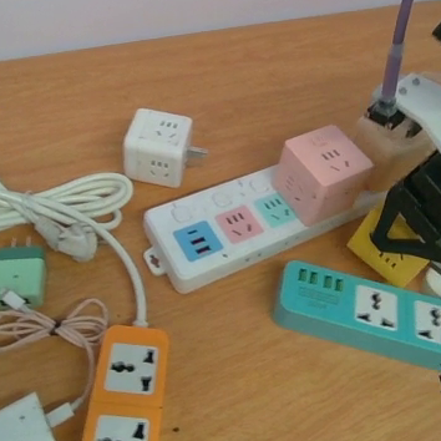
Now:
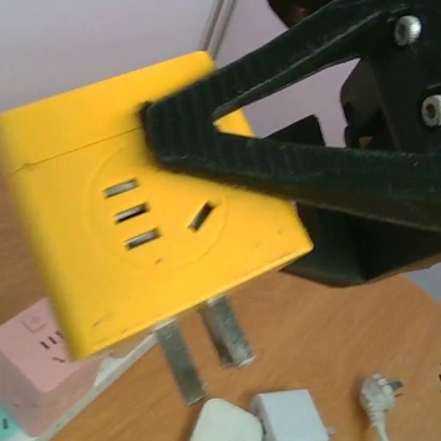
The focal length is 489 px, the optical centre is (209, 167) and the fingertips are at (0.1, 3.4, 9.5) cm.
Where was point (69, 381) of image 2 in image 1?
[341, 185]
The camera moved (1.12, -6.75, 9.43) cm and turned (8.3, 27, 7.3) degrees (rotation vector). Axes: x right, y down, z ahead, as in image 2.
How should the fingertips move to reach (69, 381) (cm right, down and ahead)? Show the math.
In image 1: (341, 185)
Lens distortion: small
Corrected for the turn = (341, 185) rotated by (-8.3, -27, -7.3) degrees = (112, 255)
Shift in y = 255 - 381 = -126 px
Pixels from centre = 255 - 167 = 88 px
Depth = (focal length × move down - pixels from centre × move ahead) / shift = (489 × (-6.75) - 88 × 9.43) / (-126) = (-3300.75 - 829.84) / (-126) = -4130.59 / (-126) = 32.8 cm
Right of the camera ≈ -9.5 cm
Down from the camera ≈ 14.5 cm
From the fingertips = (right, down, depth) - fingertips = (-9.5, 14.5, 32.8) - (0.1, 3.4, 9.5) = (-9.6, 11.1, 23.3) cm
Would closing now pinch that exact spot? no
